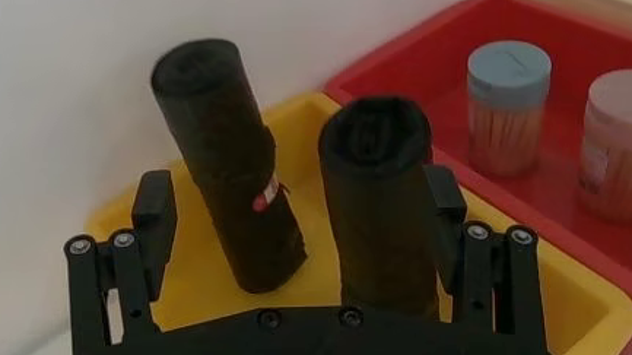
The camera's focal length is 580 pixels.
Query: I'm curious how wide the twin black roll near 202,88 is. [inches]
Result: The width of the twin black roll near 202,88 is 1.7 in.
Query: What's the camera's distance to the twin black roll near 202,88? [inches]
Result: From the lens, the twin black roll near 202,88 is about 10.1 in away.
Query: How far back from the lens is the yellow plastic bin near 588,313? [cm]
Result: The yellow plastic bin near 588,313 is at a depth of 24.2 cm.
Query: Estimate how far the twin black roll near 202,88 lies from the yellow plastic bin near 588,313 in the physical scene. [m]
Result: The straight-line distance between the yellow plastic bin near 588,313 and the twin black roll near 202,88 is 0.192 m.
